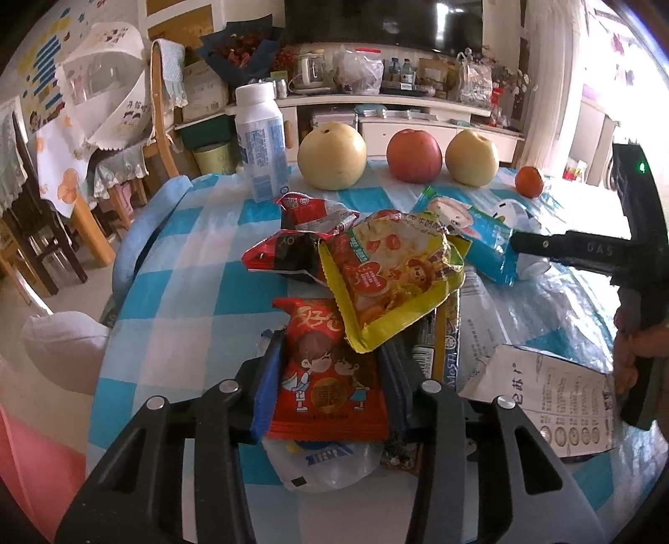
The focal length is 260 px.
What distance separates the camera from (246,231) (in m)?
0.242

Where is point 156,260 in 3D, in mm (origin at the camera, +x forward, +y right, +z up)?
(220, -179, 13)

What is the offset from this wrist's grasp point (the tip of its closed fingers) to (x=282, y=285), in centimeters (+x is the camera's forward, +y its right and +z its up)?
(6.1, -3.6, 2.5)

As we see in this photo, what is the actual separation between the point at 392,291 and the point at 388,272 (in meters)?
0.011

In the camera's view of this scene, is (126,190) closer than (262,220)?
No

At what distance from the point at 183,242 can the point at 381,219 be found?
0.204 m

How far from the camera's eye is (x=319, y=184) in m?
0.284

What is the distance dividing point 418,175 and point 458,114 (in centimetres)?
130.9

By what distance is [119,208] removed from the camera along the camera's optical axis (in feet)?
3.429

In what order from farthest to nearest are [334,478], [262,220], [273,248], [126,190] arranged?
[126,190] > [262,220] > [273,248] > [334,478]

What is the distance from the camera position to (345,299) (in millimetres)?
126

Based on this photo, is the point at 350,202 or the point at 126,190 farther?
the point at 126,190

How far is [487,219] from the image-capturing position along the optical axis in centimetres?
20.4

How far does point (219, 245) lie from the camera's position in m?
0.229

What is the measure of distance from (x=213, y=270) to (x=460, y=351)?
0.197 metres

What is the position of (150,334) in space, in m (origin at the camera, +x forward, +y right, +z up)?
(0.159, -0.140, -0.048)

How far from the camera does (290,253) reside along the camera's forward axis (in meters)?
0.170

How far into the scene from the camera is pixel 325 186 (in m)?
0.284

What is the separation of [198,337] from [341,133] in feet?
0.798

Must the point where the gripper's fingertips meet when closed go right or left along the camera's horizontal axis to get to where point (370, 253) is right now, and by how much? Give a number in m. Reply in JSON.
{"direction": "right", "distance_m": 0.022}

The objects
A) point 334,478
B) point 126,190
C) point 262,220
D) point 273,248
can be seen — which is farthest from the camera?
point 126,190

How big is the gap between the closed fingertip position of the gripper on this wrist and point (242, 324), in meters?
0.071

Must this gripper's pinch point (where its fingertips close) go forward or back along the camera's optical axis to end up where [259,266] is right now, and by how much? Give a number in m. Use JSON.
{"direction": "forward", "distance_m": 0.037}

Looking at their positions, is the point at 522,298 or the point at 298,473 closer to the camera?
the point at 298,473

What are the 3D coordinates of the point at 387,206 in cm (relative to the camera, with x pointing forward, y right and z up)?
(26.7, 6.2, 7.2)

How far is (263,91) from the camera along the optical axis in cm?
20.4

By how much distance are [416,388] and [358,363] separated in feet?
0.117
